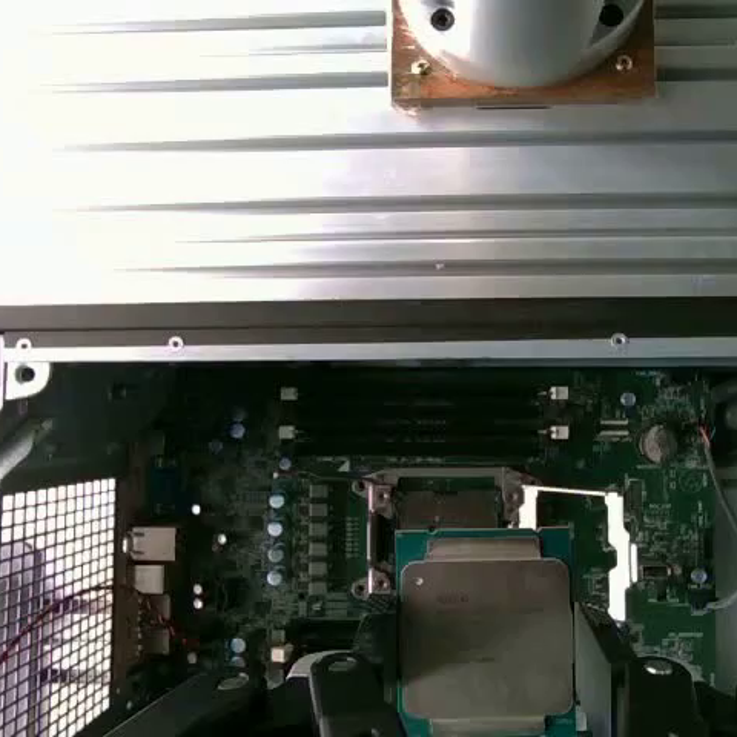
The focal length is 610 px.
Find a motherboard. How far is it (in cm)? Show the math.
Position in the image: (289, 475)
Edge pixels: (147, 515), (712, 525)
Size in pixels = √((712 - 147)² + (525 - 515)²) = 565 px
True size ≈ 30.7 cm
Distance = focal length × true size / size in pixels = 610 × 30.7 / 565 = 33.1 cm
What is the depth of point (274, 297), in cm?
37.6
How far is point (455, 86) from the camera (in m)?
0.36
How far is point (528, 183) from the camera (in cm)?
36.7
